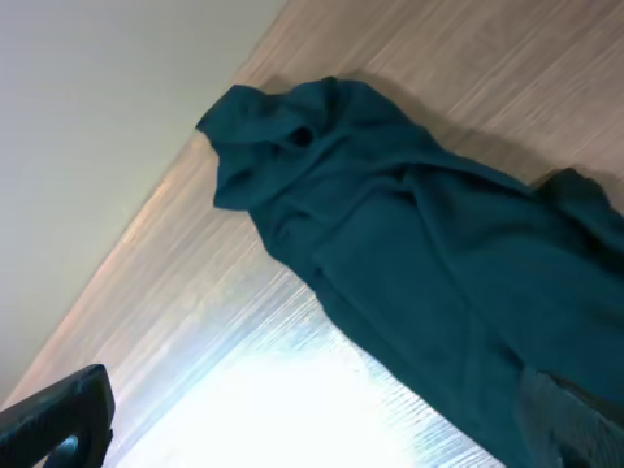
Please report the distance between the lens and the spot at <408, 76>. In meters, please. 0.340 meters.
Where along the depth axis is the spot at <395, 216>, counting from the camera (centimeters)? 28.8 centimeters.
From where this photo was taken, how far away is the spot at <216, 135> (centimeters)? 38.9 centimeters.
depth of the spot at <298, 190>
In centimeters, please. 35.7 centimeters.
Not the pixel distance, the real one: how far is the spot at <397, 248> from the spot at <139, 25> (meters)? 0.298 meters.
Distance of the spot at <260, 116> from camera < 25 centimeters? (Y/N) N.
